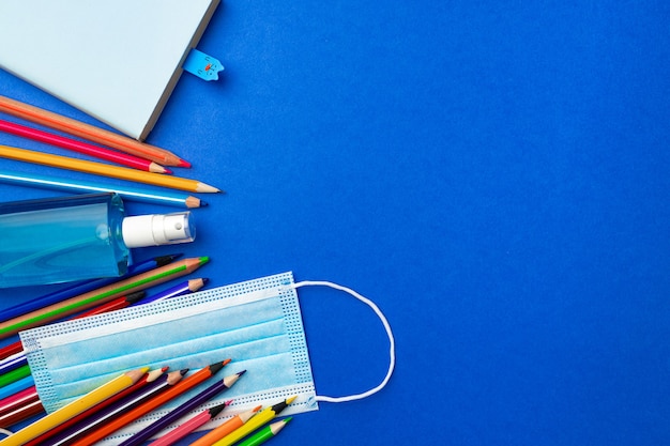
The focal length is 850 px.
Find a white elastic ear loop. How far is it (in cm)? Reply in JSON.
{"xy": [385, 327], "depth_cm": 53.9}
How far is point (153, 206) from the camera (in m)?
0.531
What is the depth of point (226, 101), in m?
0.532
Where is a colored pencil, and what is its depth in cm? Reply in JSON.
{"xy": [177, 290], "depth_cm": 53.0}
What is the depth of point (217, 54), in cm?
52.9
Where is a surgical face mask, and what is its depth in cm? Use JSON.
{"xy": [194, 347], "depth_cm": 53.5}
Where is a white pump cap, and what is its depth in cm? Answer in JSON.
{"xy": [157, 229], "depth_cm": 50.9}
